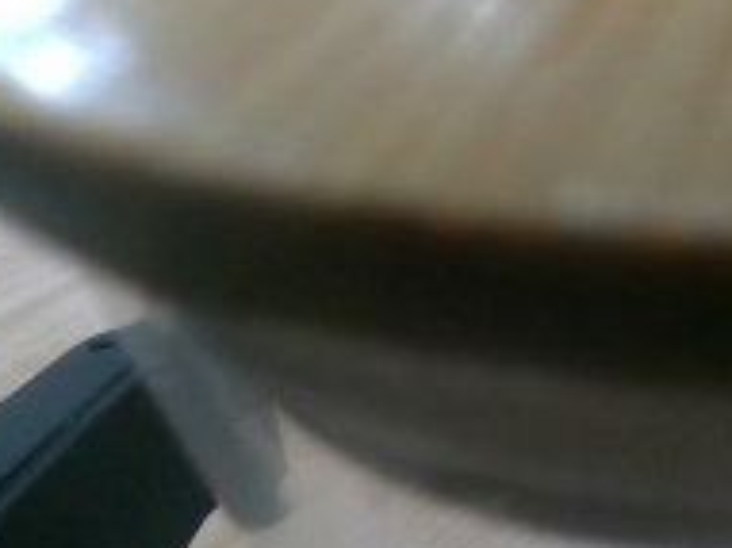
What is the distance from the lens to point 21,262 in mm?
295

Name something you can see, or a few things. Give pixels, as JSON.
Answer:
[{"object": "lid", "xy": [622, 67]}]

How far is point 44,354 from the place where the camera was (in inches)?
10.10

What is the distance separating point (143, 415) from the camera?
81mm

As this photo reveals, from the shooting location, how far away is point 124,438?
78 millimetres
